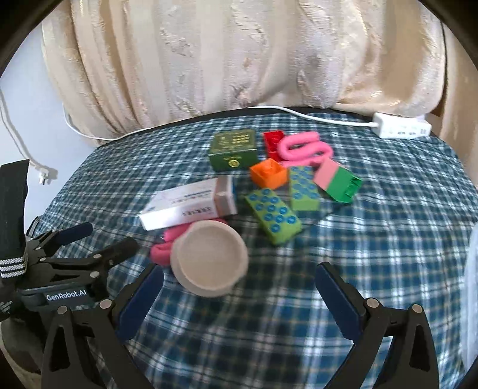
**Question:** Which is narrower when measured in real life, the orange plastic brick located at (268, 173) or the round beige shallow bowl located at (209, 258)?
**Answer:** orange plastic brick

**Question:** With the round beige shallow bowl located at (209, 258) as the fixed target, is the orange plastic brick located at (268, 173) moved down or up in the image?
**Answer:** down

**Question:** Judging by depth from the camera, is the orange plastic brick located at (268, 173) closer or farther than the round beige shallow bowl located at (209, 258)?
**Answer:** farther

